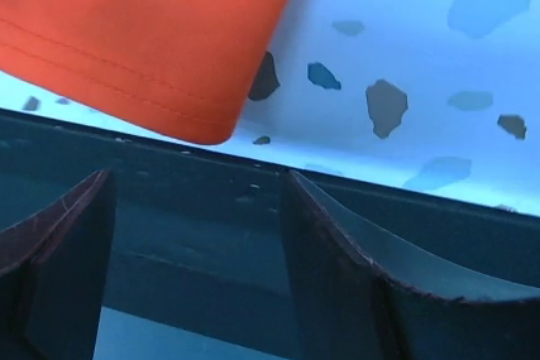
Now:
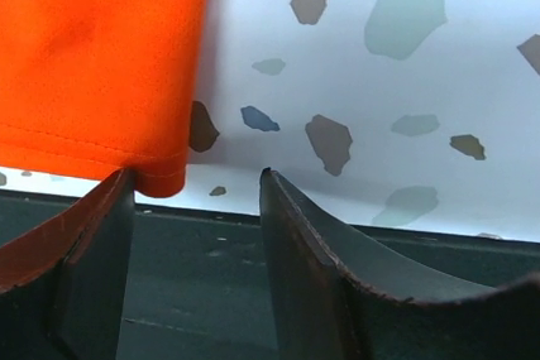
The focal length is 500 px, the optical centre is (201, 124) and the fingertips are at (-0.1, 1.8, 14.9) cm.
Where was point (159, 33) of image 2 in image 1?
out of view
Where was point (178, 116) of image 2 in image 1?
[247, 68]
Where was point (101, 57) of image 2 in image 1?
out of view
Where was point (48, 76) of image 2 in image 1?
[128, 7]
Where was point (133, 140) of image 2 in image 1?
[197, 85]
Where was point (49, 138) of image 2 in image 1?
[114, 69]
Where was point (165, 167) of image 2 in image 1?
[218, 115]
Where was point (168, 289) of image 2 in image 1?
[187, 229]
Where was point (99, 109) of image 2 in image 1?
[171, 48]
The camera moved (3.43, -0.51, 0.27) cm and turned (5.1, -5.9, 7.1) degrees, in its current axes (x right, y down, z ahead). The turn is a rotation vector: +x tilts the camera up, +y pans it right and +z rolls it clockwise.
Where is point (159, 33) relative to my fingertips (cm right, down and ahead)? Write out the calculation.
Same point in image 1: out of view, so can't triangulate
Estimated depth ≈ 13.0 cm
Right of the camera = (x − centre x) × depth / focal length = (159 − 201) × 13.0 / 500 = -1.1 cm
Down from the camera = (y − centre y) × depth / focal length = (33 − 124) × 13.0 / 500 = -2.4 cm
From the fingertips = (right, down, depth) − fingertips = (-1.1, -2.4, 13.0) − (-0.1, 1.8, 14.9) = (-1.0, -4.2, -1.9) cm
Between the fingers? no
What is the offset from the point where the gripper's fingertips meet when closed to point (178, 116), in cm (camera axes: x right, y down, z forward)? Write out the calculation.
Same point in image 1: (247, 68)
Lens distortion: small
Without the rotation = (247, 68) rotated by (-5.1, 5.9, -7.1) degrees = (294, 104)
Parallax in x = 294 − 178 = 116 px
Pixels from centre = 294 − 201 = 93 px
Depth = (focal length × move right − pixels from centre × move ahead) / parallax = (500 × 3.43 − 93 × 0.27) / 116 = (1715 − 25.11) / 116 = 1689.89 / 116 = 14.6 cm
Right of the camera = (x − centre x) × depth / focal length = (178 − 201) × 14.6 / 500 = -0.7 cm
Down from the camera = (y − centre y) × depth / focal length = (116 − 124) × 14.6 / 500 = -0.2 cm
From the fingertips = (right, down, depth) − fingertips = (-0.7, -0.2, 14.6) − (-0.1, 1.8, 14.9) = (-0.6, -2.0, -0.3) cm
Between the fingers? maybe
